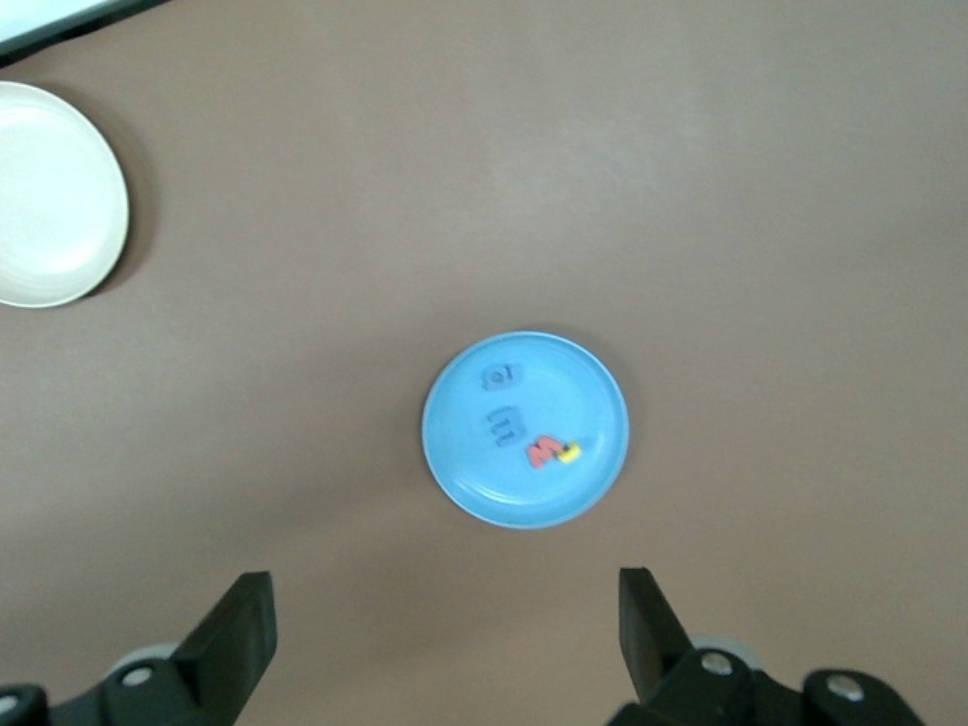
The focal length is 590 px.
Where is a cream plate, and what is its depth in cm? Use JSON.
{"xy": [62, 182], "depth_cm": 54.1}
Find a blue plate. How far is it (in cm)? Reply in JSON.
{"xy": [525, 415], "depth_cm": 58.4}
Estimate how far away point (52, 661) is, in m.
0.645
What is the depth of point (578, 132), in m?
0.536
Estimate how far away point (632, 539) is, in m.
0.611
